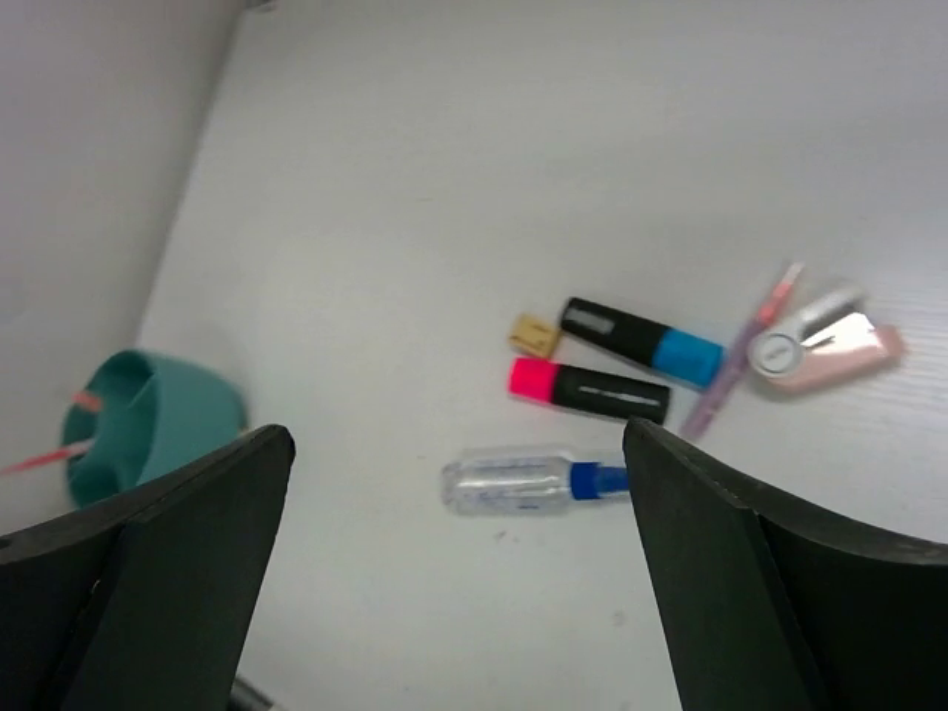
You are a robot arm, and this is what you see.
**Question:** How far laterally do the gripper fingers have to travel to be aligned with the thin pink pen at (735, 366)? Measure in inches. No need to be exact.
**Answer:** It comes to 6 in right.

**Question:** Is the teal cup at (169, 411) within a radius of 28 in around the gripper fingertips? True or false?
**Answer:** True

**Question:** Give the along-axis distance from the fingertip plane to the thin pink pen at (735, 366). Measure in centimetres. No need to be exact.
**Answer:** About 13 cm, forward only.

